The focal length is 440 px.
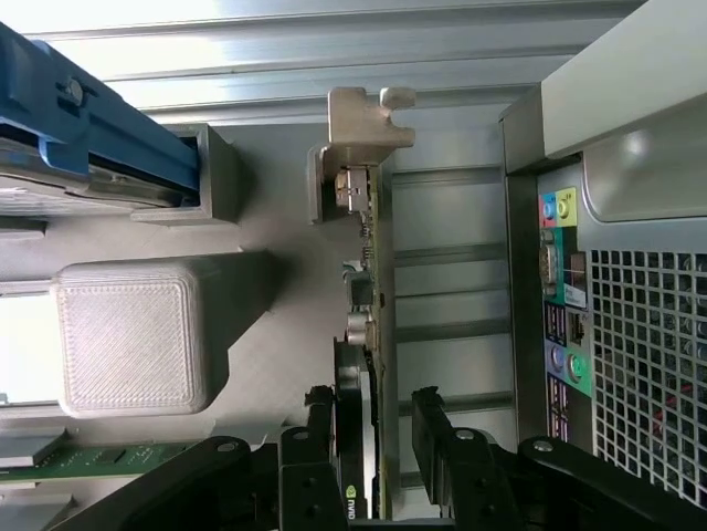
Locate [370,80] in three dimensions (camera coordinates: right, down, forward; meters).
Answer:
(0.009, -0.096, 0.219)

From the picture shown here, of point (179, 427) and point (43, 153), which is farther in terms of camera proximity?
point (179, 427)

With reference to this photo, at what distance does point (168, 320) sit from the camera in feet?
0.252

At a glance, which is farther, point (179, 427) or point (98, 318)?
point (179, 427)

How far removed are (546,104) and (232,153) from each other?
136 millimetres

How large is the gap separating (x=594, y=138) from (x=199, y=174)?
14.4 centimetres

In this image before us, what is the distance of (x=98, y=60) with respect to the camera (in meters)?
0.213

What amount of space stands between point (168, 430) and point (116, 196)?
5.26 inches

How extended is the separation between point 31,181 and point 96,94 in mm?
27

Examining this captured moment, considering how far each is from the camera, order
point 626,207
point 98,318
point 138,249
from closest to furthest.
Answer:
point 98,318
point 626,207
point 138,249

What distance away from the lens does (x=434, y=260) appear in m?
0.225

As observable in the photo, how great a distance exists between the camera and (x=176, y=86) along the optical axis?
216 millimetres

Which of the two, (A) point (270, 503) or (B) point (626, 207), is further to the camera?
(B) point (626, 207)

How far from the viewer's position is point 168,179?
5.84 inches

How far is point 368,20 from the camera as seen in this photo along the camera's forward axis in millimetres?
217

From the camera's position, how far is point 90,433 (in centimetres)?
21.8

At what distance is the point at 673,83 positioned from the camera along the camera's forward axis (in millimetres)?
103

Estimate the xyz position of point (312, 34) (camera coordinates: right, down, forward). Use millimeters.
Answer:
(-20, -118, 216)

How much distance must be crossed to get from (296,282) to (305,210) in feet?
0.118

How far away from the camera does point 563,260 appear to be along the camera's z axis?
18.7 centimetres

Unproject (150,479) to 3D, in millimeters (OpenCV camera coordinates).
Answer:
(-40, 41, 86)

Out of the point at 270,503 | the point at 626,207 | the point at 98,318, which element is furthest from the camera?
the point at 626,207

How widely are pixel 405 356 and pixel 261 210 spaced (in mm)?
105
